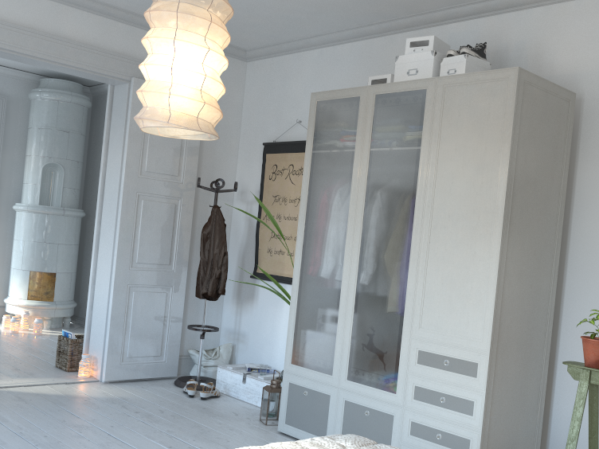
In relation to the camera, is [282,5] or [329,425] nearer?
[329,425]

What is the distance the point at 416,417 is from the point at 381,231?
2.77 meters

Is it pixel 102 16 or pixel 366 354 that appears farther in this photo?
pixel 366 354

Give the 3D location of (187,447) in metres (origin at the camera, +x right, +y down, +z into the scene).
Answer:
(-0.64, 1.27, 3.97)

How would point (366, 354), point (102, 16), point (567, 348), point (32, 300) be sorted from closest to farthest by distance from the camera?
point (567, 348) < point (102, 16) < point (366, 354) < point (32, 300)

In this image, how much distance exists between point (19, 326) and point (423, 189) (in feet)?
17.7

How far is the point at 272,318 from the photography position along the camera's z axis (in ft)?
18.7

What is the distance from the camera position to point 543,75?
4201 mm

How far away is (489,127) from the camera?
3.57m

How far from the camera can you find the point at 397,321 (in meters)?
6.50

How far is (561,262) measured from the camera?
13.2 feet

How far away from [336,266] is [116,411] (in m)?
2.74

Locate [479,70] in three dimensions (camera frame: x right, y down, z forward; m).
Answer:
(0.99, -0.85, 3.97)

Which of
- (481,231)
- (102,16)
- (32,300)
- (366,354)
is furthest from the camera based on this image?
(32,300)

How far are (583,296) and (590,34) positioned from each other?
1.46 meters

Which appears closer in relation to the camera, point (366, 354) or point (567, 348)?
point (567, 348)

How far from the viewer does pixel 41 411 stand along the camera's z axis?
14.4ft

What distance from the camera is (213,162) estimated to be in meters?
6.02

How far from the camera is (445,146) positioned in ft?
12.3

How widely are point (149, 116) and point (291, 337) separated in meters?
2.25

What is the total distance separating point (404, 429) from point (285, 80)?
10.3 ft

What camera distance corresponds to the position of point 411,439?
3.73 m

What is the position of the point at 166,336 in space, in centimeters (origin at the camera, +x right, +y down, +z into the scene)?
(-108, 91, 568)
